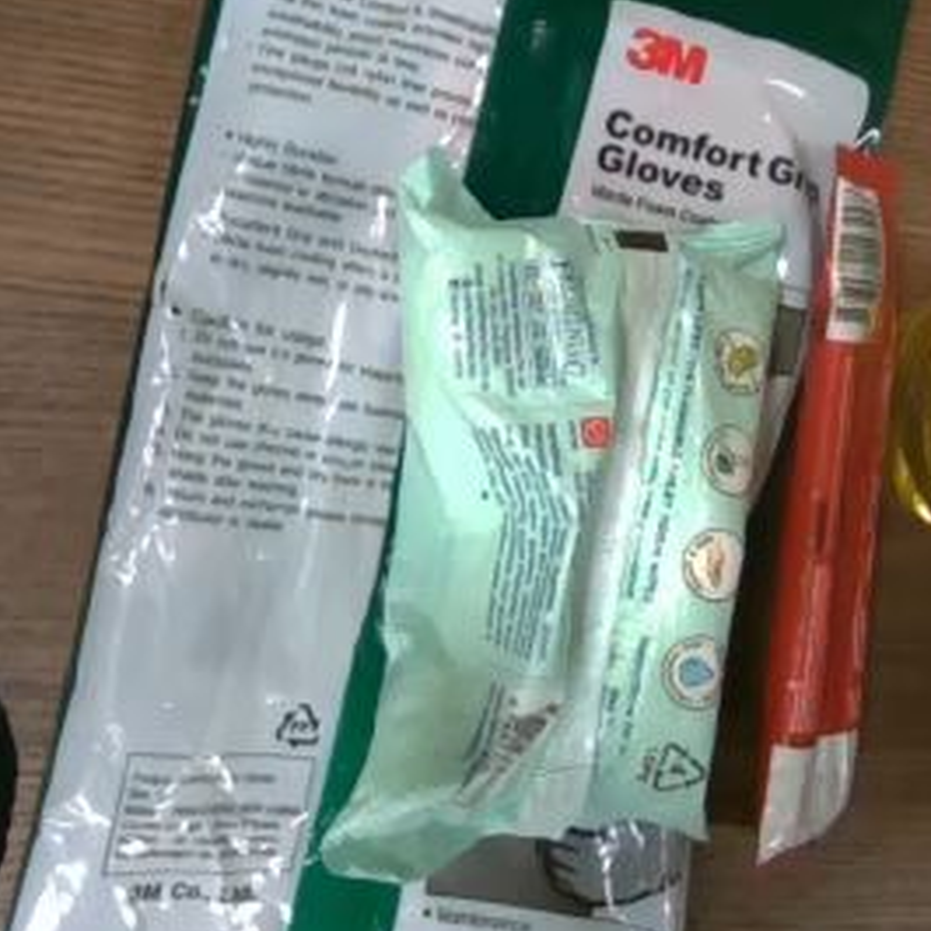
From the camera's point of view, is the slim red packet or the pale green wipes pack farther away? The slim red packet
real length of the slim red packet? Roughly 14.2 centimetres
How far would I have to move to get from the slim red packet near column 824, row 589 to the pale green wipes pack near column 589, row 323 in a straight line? Roughly 8.1 centimetres
